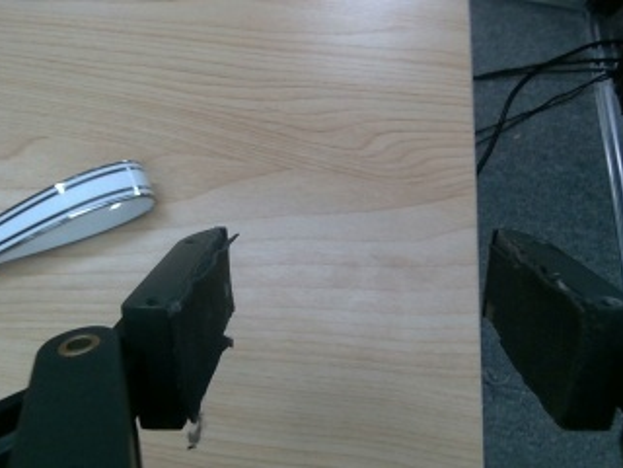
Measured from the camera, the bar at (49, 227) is 16cm away.
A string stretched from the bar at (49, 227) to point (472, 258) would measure 17cm.
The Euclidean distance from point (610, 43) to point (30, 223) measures 145cm.
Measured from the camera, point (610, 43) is 114cm away.
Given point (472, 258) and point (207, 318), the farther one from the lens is point (472, 258).
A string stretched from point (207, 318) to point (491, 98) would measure 114cm.
